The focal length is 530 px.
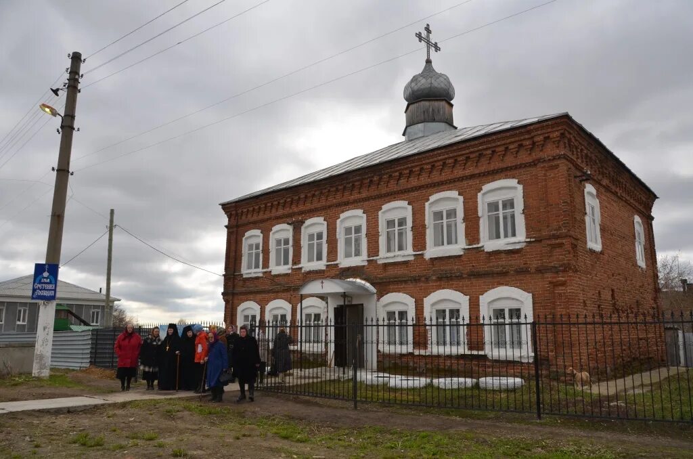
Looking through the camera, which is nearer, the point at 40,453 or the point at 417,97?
the point at 40,453

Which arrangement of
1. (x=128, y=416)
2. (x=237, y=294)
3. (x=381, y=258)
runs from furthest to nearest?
(x=237, y=294) > (x=381, y=258) > (x=128, y=416)

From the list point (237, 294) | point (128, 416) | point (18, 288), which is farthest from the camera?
point (18, 288)

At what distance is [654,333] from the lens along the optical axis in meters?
17.1

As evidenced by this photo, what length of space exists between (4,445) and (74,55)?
40.9ft

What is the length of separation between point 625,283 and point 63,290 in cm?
3700

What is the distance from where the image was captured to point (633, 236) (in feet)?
58.0

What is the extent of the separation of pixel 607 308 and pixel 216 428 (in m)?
11.2

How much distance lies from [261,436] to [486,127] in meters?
12.3

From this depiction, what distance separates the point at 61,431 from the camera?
782 cm

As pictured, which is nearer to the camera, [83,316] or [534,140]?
[534,140]

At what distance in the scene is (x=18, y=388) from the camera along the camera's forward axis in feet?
40.4

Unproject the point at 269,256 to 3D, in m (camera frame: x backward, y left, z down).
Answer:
(-20.61, 3.00, 1.04)

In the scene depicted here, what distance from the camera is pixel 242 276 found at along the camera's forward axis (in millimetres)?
21578

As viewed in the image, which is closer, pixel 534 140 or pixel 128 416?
pixel 128 416

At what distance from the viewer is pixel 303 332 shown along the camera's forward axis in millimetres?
18578

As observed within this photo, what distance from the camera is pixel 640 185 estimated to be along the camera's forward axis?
18562 millimetres

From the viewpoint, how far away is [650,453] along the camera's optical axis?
21.8ft

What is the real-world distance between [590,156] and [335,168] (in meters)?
9.39

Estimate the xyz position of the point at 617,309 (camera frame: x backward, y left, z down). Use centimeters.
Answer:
(-1509, -768, 227)

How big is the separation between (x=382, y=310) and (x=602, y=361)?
20.3ft

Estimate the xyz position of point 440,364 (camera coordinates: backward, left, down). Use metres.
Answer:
(-14.62, -2.58, 3.71)

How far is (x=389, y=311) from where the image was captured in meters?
16.4
